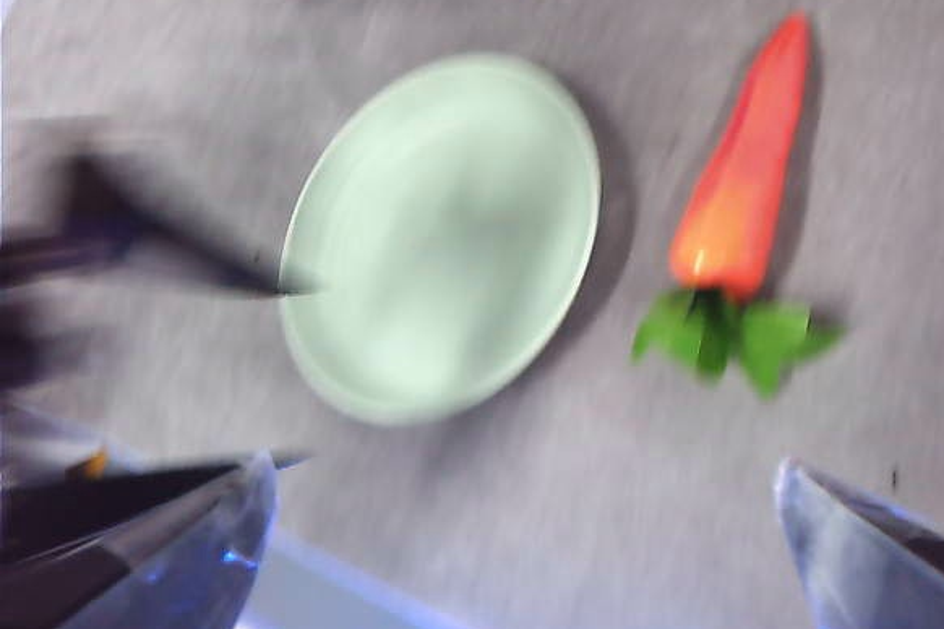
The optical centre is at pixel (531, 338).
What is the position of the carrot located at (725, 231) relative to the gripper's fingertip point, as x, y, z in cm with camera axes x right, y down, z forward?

[8.1, -7.0, 17.0]

